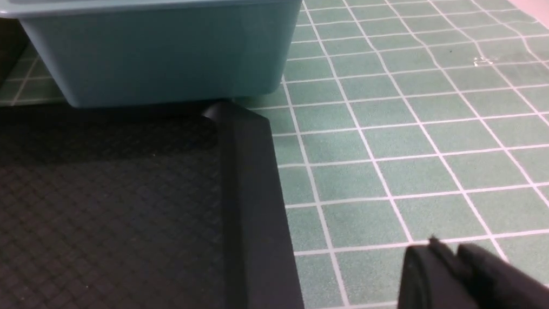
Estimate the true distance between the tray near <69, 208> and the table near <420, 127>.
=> roughly 26.4 centimetres
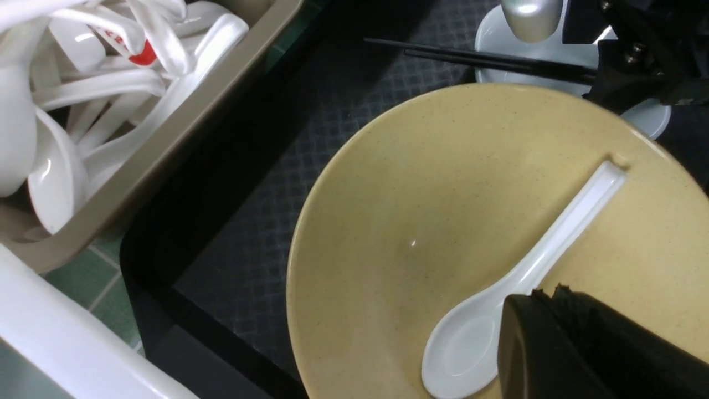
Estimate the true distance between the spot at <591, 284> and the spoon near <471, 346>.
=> roughly 8.1 centimetres
